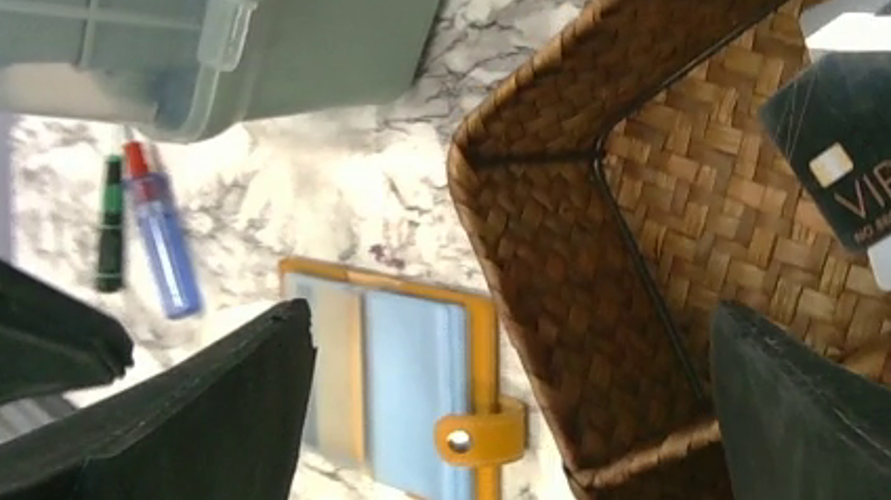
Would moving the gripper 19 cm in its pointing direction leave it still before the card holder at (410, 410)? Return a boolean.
false
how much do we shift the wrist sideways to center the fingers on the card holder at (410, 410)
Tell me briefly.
Just about 5.3 cm left.
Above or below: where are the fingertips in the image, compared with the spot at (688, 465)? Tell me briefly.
The fingertips appear above the spot at (688, 465) in the image.
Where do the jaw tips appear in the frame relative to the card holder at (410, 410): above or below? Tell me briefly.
In the frame, the jaw tips are above the card holder at (410, 410).
